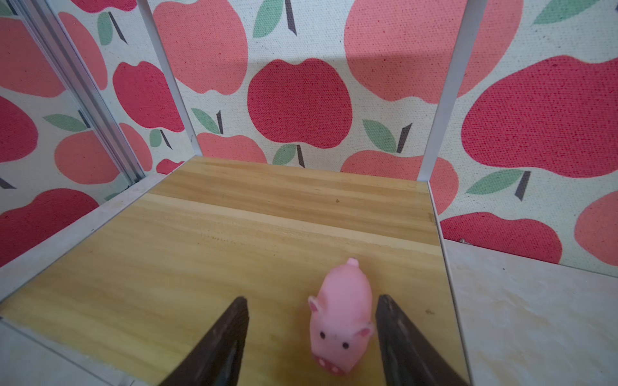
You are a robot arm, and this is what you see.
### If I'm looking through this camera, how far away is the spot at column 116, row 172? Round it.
58 cm

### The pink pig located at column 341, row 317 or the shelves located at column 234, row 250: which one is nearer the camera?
The pink pig

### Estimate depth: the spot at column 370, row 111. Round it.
33 cm

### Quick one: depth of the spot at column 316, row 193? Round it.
22 cm

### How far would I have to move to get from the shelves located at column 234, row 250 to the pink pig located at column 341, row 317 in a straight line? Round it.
10 cm

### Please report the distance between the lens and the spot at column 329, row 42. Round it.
30 cm

